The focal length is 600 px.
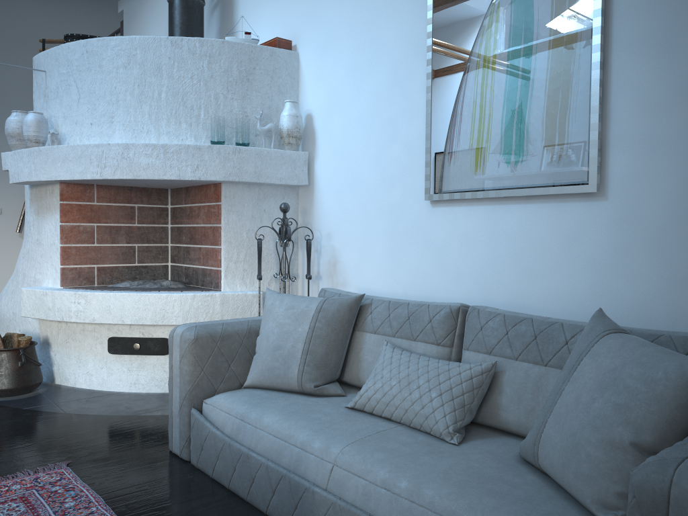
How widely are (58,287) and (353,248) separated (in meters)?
2.04

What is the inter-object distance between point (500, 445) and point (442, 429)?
194 mm

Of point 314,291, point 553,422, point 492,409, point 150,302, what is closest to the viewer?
point 553,422

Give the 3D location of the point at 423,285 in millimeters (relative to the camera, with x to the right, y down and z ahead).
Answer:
(441, 151, 3299)

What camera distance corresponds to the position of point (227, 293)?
12.6 feet

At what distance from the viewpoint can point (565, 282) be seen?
265cm

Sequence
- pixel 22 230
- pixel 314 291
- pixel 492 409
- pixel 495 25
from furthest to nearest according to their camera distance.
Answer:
pixel 22 230 → pixel 314 291 → pixel 495 25 → pixel 492 409

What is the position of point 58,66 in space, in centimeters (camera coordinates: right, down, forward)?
(-195, -130, 406)

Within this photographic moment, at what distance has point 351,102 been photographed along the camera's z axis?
3.74m

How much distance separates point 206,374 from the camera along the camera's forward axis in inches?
106

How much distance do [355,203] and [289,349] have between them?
4.50 ft

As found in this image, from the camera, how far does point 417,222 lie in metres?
3.33

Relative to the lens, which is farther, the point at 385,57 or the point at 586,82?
the point at 385,57

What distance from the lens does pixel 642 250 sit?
239 cm

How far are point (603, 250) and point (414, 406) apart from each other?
3.56 ft

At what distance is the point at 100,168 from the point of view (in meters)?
3.74

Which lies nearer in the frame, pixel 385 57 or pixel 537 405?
pixel 537 405

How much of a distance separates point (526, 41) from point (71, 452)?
2.86 metres

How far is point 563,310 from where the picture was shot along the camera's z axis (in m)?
2.66

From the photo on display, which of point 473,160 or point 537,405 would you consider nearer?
point 537,405

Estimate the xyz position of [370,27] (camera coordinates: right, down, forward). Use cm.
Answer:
(16, -139, 359)

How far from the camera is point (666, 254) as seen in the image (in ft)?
7.62

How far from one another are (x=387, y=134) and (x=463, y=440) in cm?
201
